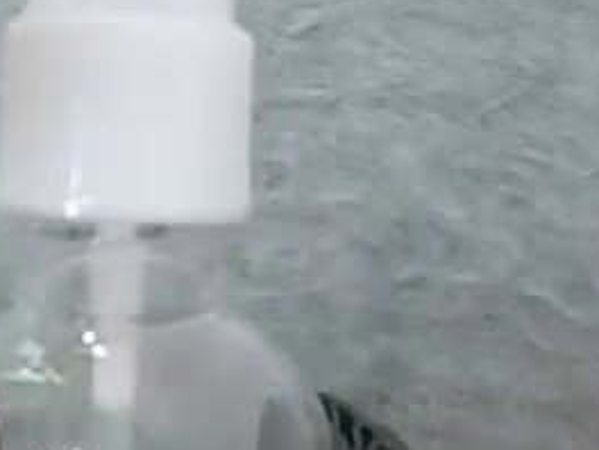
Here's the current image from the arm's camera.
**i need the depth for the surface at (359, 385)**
About 23.4 cm.

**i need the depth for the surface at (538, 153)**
About 28.0 cm.

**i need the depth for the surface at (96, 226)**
About 10.4 cm.

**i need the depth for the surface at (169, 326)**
About 10.8 cm.

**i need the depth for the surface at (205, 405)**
About 10.7 cm.

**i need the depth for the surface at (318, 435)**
About 11.4 cm.

